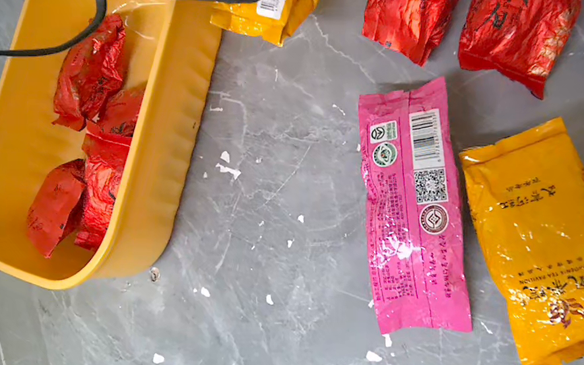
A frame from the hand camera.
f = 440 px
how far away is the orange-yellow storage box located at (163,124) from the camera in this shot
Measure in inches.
Approx. 12.6 in.
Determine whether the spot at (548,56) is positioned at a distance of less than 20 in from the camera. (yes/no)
Yes.
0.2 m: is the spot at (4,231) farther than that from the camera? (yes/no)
Yes.
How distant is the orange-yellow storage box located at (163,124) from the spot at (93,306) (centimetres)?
Approx. 16.3 cm.
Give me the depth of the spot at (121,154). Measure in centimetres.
Approx. 32.6 cm.
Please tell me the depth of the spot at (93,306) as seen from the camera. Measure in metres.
Approx. 0.381 m.
